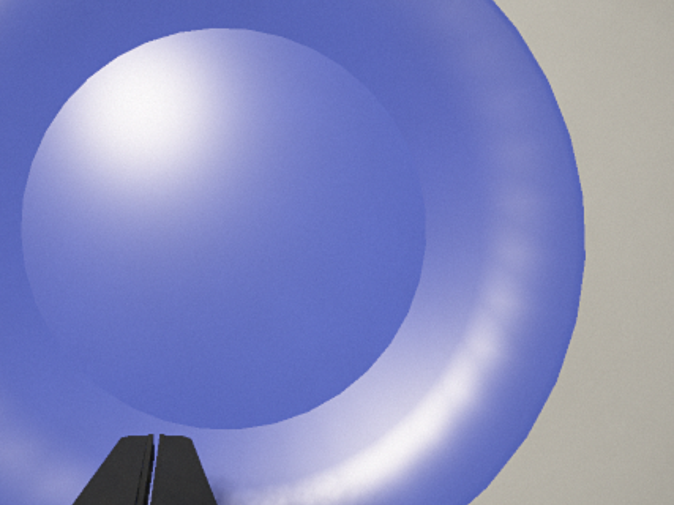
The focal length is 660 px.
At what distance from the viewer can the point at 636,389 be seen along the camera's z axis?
205 millimetres

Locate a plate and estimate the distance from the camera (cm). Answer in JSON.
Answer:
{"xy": [224, 223], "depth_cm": 17.8}

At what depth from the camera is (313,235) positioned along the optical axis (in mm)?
182

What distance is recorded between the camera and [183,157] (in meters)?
0.177

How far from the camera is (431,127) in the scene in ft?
0.621

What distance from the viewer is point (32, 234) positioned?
0.546ft

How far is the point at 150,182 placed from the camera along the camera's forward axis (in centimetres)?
17.5

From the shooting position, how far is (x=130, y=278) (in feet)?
0.561

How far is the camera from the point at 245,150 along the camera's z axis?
0.181m
